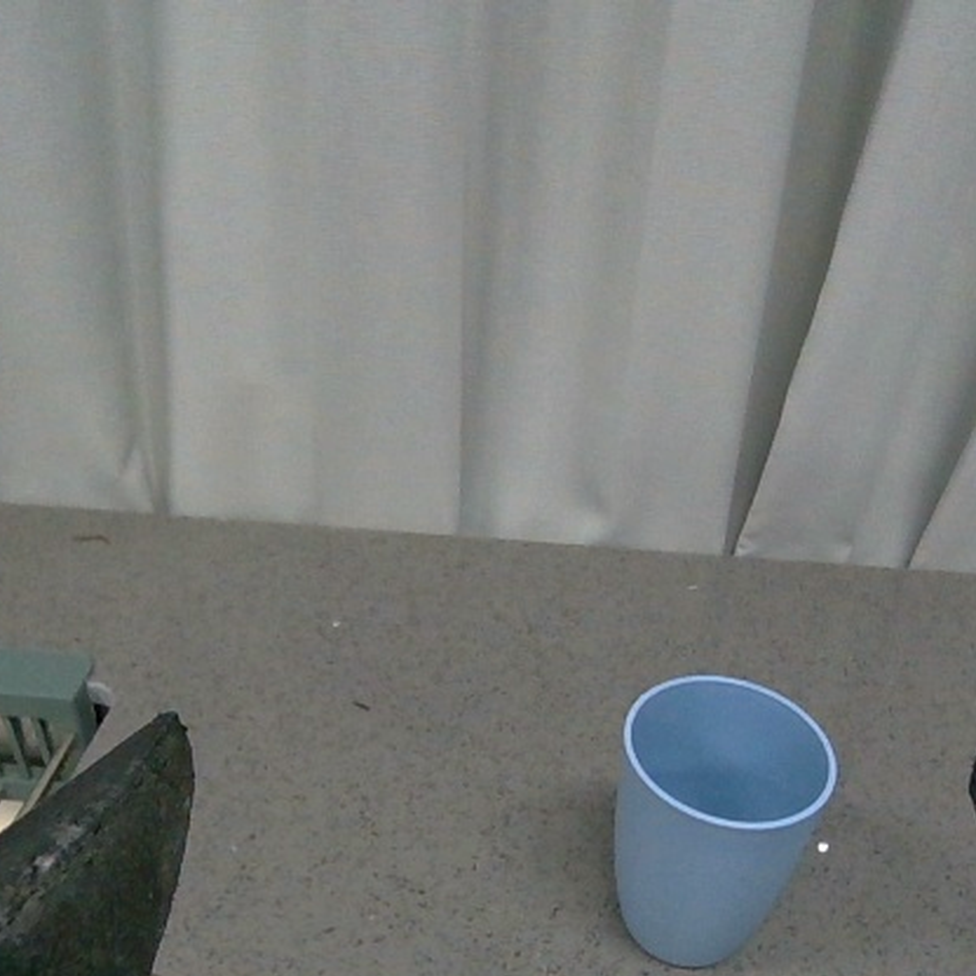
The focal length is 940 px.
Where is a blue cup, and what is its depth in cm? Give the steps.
Pixel: (728, 784)
Opposite edges: (636, 942), (763, 688)
Apparent span = sqrt((763 - 636)^2 + (942 - 688)^2) = 284 px
True span: about 11.8 cm
Depth = focal length * true span / apparent span = 940 * 11.8 / 284 = 39.1 cm
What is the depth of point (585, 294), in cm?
57.0
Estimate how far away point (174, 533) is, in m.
0.649
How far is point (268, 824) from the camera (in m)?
0.441
